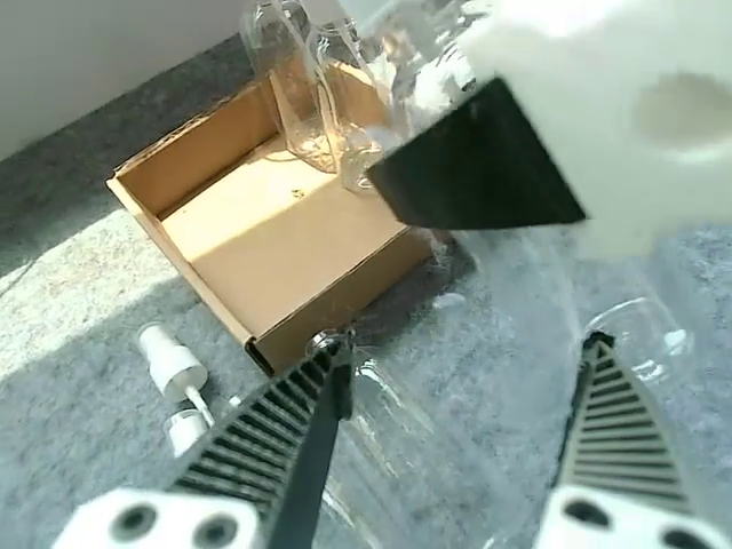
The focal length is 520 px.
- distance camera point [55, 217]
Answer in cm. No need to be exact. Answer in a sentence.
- In camera coordinates, point [55, 217] has a depth of 34 centimeters.
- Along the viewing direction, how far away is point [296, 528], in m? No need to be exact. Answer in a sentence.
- From the viewpoint of this photo, point [296, 528] is 0.09 meters away.
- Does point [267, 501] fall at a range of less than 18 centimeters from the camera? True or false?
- true
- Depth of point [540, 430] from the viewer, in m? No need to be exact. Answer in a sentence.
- Point [540, 430] lies at roughly 0.22 meters from the camera.
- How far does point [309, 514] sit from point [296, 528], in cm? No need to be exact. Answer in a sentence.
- Taking depth into account, point [296, 528] and point [309, 514] are 1 centimeter apart.
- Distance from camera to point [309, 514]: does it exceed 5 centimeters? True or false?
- true
